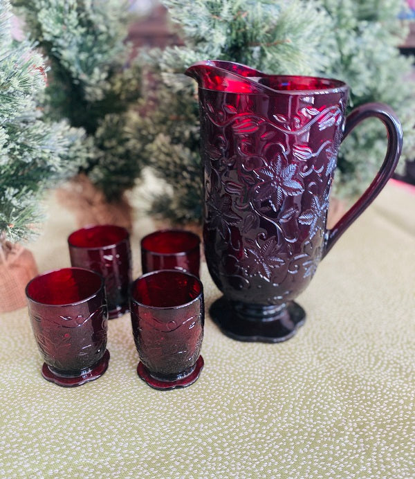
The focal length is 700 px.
width across the red tumbler at (70, 324): 6.9 cm.
the pitcher rim at (270, 90) overall length: 14.7 cm.
the burlap tree base wrap at (93, 204) actual length: 11.0 cm.
estimated depth of the glass foot at (256, 323): 74.5 cm.
